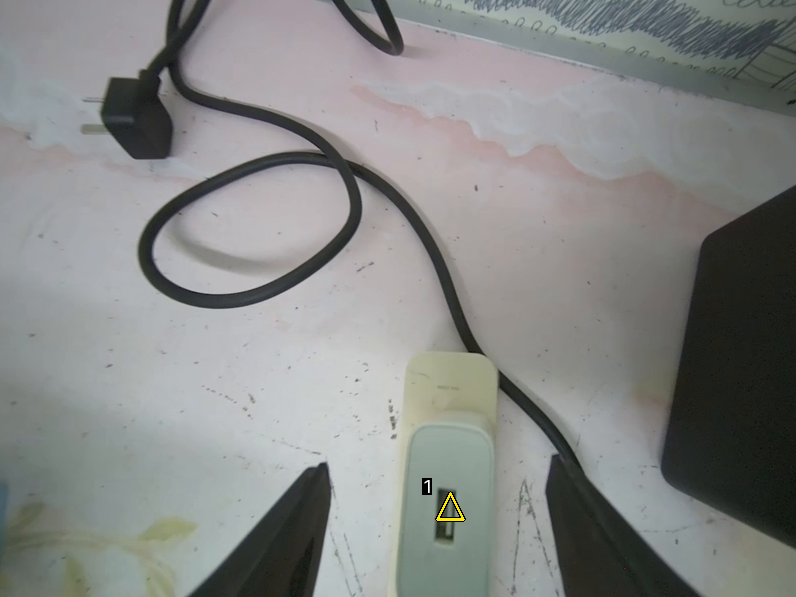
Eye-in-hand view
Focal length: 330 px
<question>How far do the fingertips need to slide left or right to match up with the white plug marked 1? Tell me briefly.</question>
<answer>From here, 0.4 cm right.</answer>
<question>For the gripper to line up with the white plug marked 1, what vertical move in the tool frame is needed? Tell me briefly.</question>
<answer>About 0.6 cm down.</answer>
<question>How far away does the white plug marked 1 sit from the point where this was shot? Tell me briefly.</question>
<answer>Somewhere near 9.5 cm.</answer>
